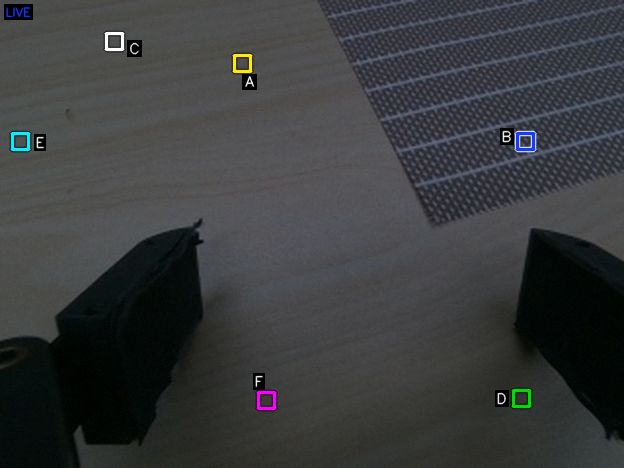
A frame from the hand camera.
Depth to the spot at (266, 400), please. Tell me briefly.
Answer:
Close to 9.3 cm.
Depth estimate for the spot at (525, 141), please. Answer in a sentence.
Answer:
The camera is 12.3 cm from the spot at (525, 141).
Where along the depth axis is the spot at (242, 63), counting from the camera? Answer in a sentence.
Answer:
I'd estimate 14.2 cm.
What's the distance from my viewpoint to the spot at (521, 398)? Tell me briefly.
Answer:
About 9.1 cm.
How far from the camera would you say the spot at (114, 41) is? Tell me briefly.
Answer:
14.8 cm.
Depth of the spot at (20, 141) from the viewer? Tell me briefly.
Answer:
Around 12.9 cm.
